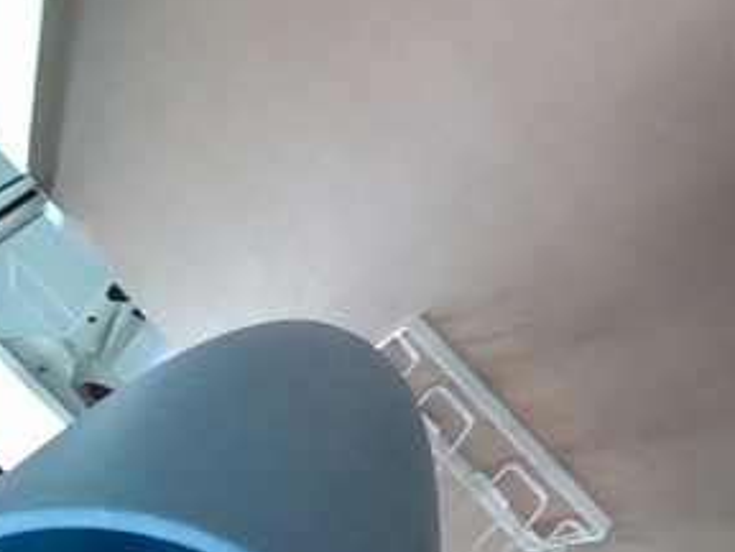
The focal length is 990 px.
**What distance separates the spot at (363, 481) from the rack located at (493, 471), in m? Answer in a sentence.**
A string stretched from the spot at (363, 481) to the rack located at (493, 471) would measure 0.693 meters.

**Can you tell how far the spot at (391, 307) is from the camera, in m? Answer in a sentence.**
The estimated depth of the spot at (391, 307) from the camera is 0.777 meters.

**For my depth test, please say which of the spot at (616, 476) and the rack located at (493, 471) is the farther object. Answer in a sentence.**
Between the spot at (616, 476) and the rack located at (493, 471), the object deeper in the scene is the rack located at (493, 471).

